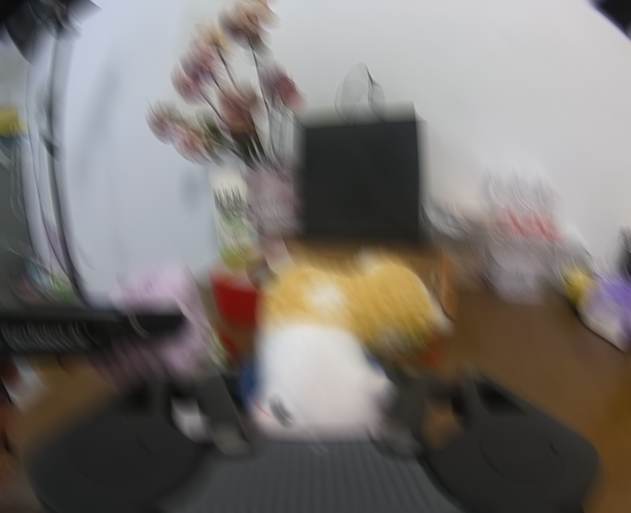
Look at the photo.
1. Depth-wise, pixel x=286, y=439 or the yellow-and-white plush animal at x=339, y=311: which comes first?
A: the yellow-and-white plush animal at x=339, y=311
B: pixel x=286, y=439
B
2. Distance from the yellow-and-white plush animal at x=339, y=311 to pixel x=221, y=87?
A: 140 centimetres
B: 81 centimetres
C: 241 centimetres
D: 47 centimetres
B
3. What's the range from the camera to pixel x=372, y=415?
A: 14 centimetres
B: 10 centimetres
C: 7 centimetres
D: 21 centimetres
B
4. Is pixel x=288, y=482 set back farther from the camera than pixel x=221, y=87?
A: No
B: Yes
A
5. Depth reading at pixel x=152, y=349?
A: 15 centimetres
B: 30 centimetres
A
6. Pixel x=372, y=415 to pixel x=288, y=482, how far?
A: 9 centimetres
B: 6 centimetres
B
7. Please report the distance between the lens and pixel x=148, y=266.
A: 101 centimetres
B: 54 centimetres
A
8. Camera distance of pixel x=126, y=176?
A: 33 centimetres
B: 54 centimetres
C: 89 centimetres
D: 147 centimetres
C
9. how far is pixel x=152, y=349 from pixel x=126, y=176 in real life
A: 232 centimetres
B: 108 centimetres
B
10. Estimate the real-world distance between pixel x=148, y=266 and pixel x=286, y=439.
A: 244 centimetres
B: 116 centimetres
B
